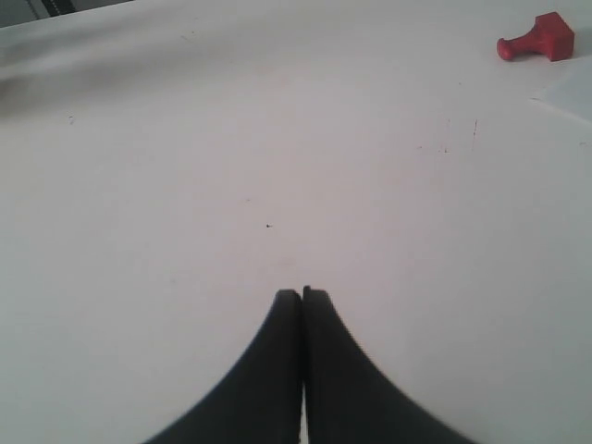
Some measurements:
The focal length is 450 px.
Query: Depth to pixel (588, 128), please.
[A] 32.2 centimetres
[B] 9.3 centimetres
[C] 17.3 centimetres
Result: [A]
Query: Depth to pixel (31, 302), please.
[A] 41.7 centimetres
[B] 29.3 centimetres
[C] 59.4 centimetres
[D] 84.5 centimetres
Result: [B]
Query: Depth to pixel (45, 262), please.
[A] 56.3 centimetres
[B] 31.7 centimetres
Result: [B]
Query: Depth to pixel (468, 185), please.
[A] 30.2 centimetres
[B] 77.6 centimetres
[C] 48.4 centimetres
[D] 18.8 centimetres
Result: [A]
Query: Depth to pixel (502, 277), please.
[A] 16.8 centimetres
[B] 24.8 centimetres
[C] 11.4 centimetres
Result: [B]
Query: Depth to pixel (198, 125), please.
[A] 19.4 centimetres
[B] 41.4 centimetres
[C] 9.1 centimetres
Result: [B]
